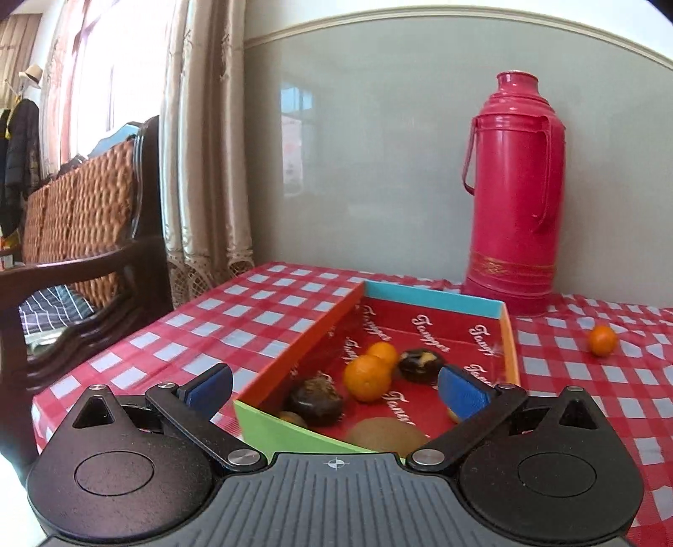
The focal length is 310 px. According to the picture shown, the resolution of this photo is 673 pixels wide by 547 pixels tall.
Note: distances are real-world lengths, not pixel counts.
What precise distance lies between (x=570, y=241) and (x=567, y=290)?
3.43 inches

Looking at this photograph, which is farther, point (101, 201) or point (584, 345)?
point (101, 201)

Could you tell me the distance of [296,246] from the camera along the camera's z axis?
630 mm

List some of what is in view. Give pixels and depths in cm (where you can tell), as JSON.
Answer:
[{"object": "tall red thermos flask", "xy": [514, 202], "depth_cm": 33.1}, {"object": "red box", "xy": [507, 337]}, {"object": "wicker-backed wooden chair", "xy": [80, 235], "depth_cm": 69.9}, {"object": "brown kiwi", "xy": [387, 433], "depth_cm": 15.0}]

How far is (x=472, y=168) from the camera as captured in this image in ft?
1.423

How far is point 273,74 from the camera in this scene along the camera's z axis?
0.528 m

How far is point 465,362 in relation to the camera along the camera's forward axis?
0.910ft

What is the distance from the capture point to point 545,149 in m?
0.284

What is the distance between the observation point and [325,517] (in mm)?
44

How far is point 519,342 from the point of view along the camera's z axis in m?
0.309

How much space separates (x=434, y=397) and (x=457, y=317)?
10.5cm

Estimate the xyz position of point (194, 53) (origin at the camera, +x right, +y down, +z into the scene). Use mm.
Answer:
(-272, -453, 430)

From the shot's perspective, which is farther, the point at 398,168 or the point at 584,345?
the point at 398,168

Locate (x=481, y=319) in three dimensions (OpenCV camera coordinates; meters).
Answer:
(0.148, 0.031, 0.296)

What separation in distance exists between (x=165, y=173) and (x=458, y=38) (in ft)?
1.962

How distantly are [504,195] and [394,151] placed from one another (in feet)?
0.750

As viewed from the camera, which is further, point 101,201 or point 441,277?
point 101,201

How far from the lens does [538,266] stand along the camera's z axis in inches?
13.54
